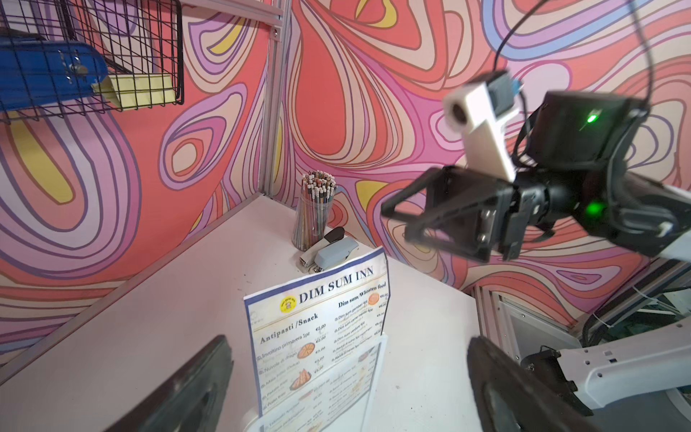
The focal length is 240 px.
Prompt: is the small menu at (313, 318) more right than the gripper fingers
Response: Nope.

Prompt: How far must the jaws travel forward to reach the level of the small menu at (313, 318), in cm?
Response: Close to 8.8 cm.

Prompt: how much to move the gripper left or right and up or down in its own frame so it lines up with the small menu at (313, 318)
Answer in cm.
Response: Shift 3.0 cm left and 8.6 cm down.

